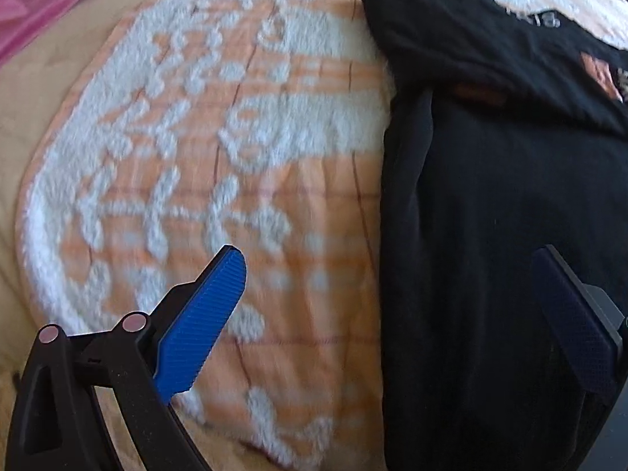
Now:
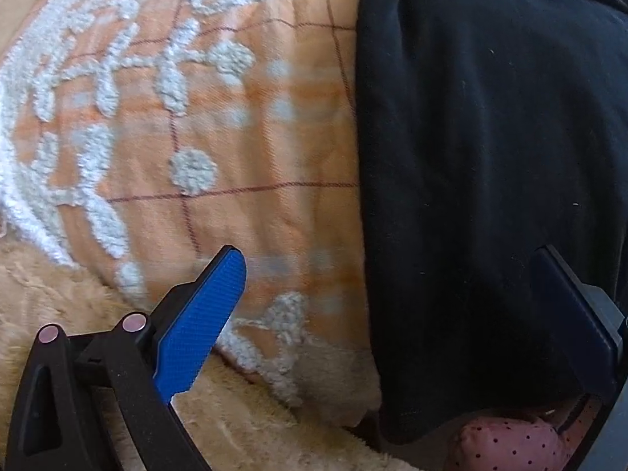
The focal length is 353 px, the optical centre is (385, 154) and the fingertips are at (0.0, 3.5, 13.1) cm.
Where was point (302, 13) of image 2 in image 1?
[331, 181]
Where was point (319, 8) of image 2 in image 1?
[347, 174]
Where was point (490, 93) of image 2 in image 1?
[488, 265]
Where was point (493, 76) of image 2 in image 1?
[492, 248]
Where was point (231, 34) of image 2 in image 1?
[269, 199]
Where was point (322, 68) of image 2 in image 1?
[351, 239]
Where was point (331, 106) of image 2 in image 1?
[358, 276]
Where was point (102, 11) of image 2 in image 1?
[140, 138]
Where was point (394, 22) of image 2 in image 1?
[413, 208]
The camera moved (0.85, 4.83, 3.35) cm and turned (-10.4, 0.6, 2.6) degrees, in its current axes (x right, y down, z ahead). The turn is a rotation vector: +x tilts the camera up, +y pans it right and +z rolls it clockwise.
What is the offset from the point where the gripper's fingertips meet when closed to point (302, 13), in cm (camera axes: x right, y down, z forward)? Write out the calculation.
In image 1: (331, 181)
Lens distortion: too large to triangulate
Estimated depth ≈ 15.6 cm
Right of the camera ≈ -4.0 cm
Down from the camera ≈ -6.8 cm
Offset = (right, down, depth) - fingertips = (-4.0, -6.8, 15.6) - (0.0, 3.5, 13.1) = (-4.0, -10.3, 2.5) cm
Is that point where the fingertips would close? no
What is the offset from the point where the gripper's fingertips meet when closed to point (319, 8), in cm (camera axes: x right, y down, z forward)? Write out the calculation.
In image 1: (347, 174)
Lens distortion: too large to triangulate
Estimated depth ≈ 16.0 cm
Right of the camera ≈ -3.2 cm
Down from the camera ≈ -7.2 cm
Offset = (right, down, depth) - fingertips = (-3.2, -7.2, 16.0) - (0.0, 3.5, 13.1) = (-3.2, -10.7, 2.9) cm
Is that point where the fingertips would close? no
